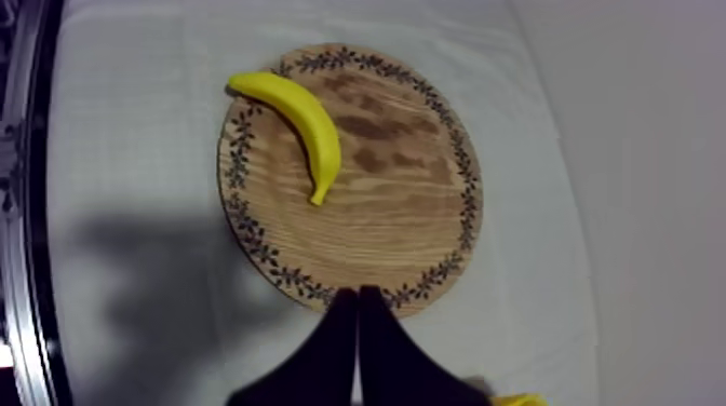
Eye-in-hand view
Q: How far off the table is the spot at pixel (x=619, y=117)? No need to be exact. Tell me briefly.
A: It's 4 in up.
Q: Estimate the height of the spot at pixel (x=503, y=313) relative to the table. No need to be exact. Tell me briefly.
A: It's 0 in up.
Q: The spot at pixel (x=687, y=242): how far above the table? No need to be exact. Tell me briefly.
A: Its height is 7 in.
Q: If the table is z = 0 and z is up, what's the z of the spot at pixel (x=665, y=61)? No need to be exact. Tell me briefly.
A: It's 8 in up.
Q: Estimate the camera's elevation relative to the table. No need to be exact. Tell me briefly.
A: The camera is at 15 in.
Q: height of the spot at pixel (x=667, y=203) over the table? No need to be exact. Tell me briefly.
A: It's 6 in up.
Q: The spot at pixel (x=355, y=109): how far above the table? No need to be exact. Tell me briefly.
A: It's 0 in up.
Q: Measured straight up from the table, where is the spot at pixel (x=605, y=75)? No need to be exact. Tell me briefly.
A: It's 4 in up.
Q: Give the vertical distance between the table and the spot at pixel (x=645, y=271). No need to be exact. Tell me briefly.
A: It's 4 in up.
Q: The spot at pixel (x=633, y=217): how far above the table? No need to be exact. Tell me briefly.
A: Its height is 3 in.
